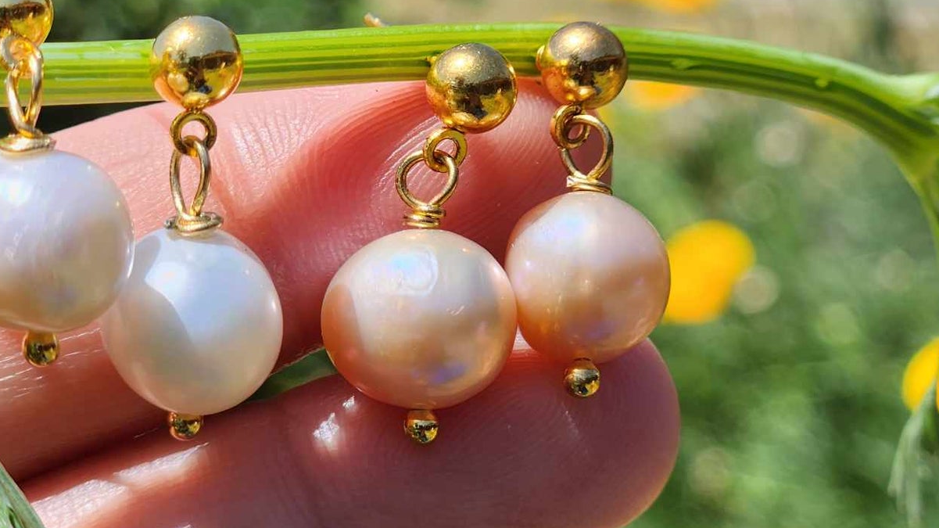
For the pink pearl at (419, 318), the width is 1.2 centimeters.
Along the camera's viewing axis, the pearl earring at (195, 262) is 13.2 centimeters out.
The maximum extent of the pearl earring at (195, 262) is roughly 2.5 centimeters.
